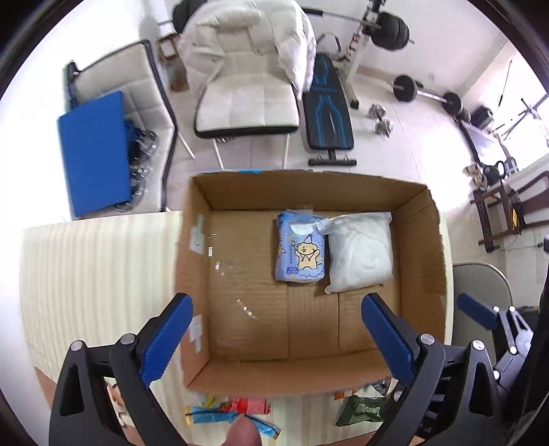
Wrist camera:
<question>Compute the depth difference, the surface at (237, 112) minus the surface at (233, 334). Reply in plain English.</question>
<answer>by 18.0 in</answer>
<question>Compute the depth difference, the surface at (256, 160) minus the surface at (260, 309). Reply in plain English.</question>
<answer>by 32.6 in</answer>
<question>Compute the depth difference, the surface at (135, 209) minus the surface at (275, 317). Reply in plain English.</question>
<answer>by 12.3 in</answer>
